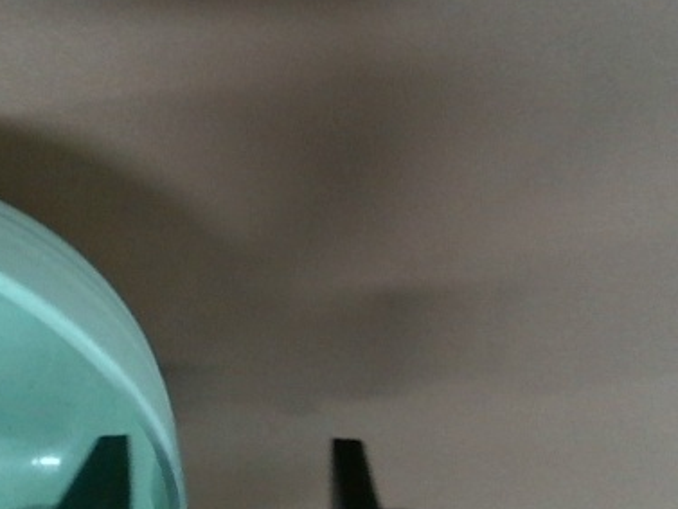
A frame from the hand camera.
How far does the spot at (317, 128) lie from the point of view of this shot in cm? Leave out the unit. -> 15.7
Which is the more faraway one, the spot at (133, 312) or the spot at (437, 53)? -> spot at (133, 312)
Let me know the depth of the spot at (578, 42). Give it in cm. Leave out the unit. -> 15.4
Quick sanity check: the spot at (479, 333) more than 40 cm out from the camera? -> No
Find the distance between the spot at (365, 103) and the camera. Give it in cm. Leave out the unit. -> 15.5
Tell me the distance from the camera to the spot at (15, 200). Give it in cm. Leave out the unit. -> 15.6
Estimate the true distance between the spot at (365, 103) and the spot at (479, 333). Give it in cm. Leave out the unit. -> 7.4
